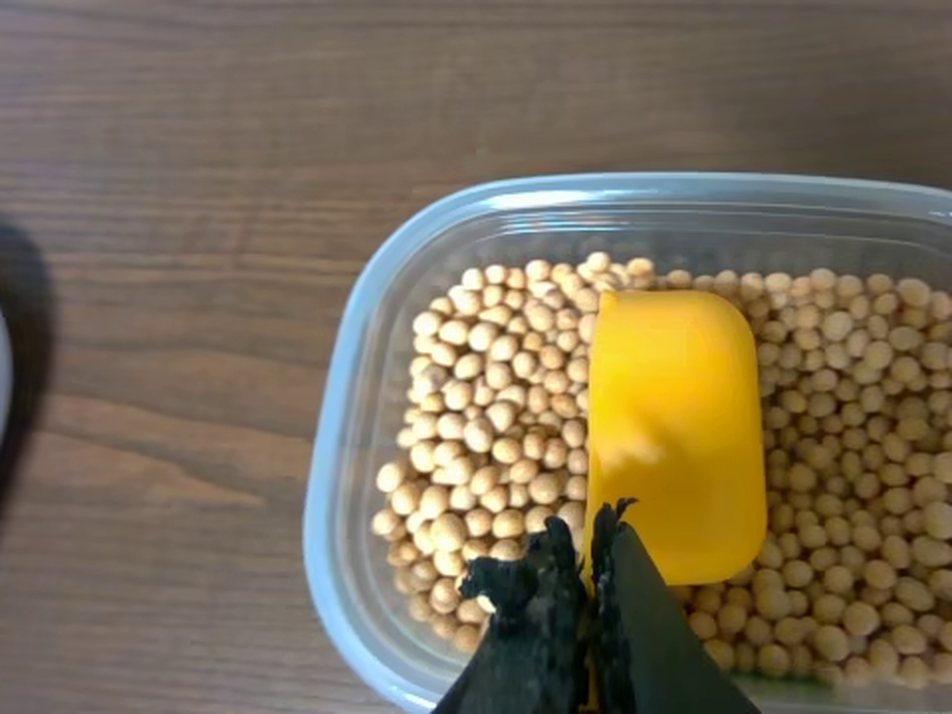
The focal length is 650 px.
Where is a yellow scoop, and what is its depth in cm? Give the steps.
Pixel: (675, 397)
Opposite edges: (677, 292), (677, 584)
Size in pixels = 584 - 292 = 292 px
Physical size ≈ 6.3 cm
Depth = focal length · physical size / size in pixels = 650 · 6.3 / 292 = 14.0 cm
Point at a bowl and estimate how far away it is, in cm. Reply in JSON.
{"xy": [705, 221], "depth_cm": 15.3}
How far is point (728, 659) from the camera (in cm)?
13.7
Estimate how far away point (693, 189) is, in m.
0.149
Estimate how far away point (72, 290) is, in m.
0.242
